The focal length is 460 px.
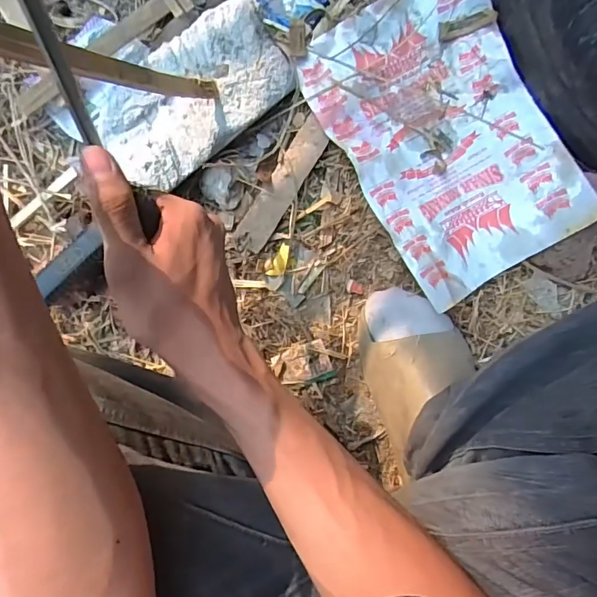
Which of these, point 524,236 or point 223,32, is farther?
point 524,236

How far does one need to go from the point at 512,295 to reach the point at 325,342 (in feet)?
0.715

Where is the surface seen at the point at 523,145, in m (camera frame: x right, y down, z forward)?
(0.240, -0.163, 0.492)

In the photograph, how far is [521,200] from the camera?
0.500 m

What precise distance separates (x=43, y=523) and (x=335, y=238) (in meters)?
0.405

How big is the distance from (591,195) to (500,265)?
0.353 feet

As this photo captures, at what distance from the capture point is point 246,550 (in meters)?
0.311

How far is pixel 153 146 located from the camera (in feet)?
1.447

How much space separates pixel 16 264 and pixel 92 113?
0.379 m

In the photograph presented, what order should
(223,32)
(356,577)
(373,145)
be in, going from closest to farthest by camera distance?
(356,577)
(223,32)
(373,145)

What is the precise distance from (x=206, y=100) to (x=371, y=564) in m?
0.408

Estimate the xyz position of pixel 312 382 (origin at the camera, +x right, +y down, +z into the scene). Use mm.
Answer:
(16, 97, 532)

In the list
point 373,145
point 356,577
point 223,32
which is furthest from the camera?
point 373,145

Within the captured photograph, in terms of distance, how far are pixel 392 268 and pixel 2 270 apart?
0.424 m

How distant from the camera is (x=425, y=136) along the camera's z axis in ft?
1.646

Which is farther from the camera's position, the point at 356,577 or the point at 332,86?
the point at 332,86

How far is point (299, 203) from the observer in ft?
1.674

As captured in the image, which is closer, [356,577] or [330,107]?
[356,577]

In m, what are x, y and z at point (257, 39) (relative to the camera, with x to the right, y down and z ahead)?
(-0.039, -0.248, 0.444)

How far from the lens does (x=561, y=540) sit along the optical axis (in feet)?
0.672

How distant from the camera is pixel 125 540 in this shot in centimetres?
20.9

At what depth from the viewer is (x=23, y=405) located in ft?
0.565

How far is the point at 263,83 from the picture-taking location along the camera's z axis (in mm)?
451
